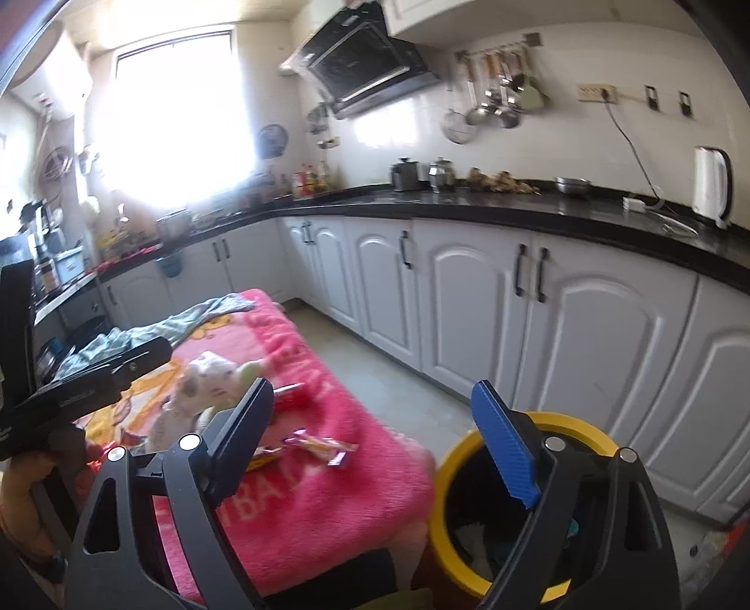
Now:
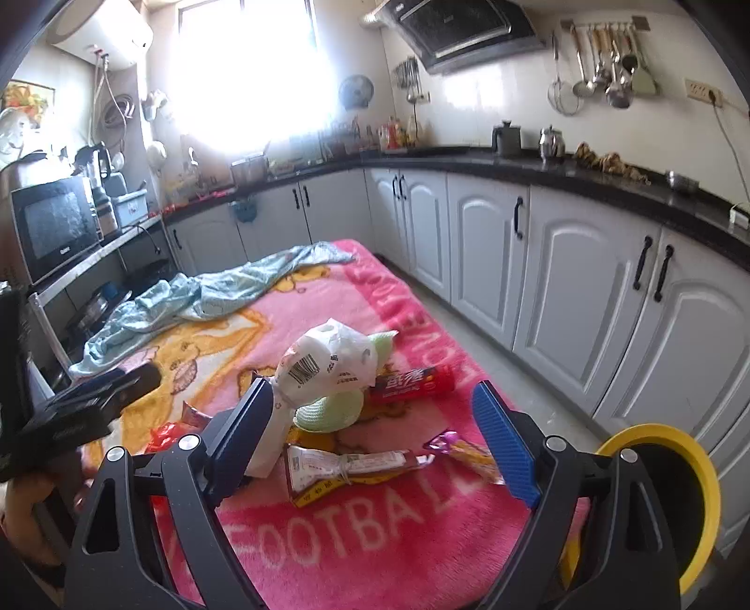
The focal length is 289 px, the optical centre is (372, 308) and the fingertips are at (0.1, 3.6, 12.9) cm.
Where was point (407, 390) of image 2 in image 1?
[276, 403]
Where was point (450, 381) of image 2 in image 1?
[307, 394]
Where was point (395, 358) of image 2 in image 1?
[273, 381]
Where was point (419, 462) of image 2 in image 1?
[272, 452]
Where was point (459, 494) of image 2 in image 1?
[308, 475]
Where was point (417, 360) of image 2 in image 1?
[290, 381]
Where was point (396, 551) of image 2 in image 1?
[263, 520]
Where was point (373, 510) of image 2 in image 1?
[248, 491]
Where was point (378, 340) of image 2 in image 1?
[247, 366]
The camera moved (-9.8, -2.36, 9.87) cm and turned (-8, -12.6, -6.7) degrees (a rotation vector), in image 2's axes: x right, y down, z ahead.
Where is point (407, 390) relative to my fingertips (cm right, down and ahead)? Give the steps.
Match in image 1: (276, 403)
Lens distortion: too large to triangulate
Depth by eye ≈ 29.5 cm
Right of the camera ≈ 3.6 cm
Down from the camera ≈ 8.6 cm
From the fingertips = (right, down, depth) − fingertips = (3.6, 8.6, 29.5) − (0.1, 3.6, 12.9) = (3.5, 5.0, 16.6) cm
Between the fingers? no
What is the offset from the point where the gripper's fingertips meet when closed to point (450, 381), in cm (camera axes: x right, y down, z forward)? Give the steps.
Match in image 1: (307, 394)
Lens distortion: too large to triangulate
Depth by eye ≈ 29.3 cm
Right of the camera ≈ 8.3 cm
Down from the camera ≈ 7.8 cm
From the fingertips = (right, down, depth) − fingertips = (8.3, 7.8, 29.3) − (0.1, 3.6, 12.9) = (8.2, 4.2, 16.4) cm
Between the fingers? no
